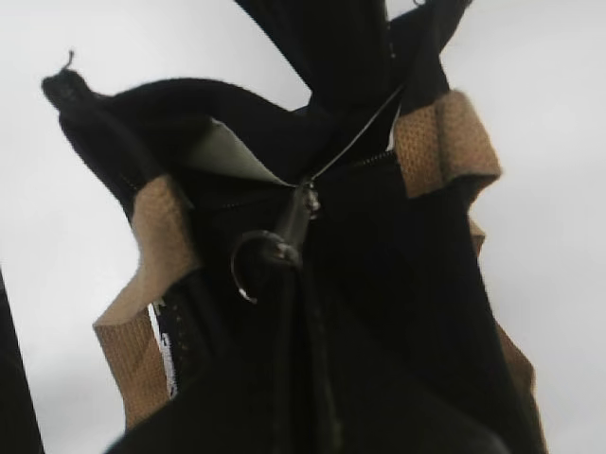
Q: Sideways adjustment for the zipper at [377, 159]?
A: About 2.2 centimeters right, I think.
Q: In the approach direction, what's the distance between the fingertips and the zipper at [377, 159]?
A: Close to 2.5 centimeters.
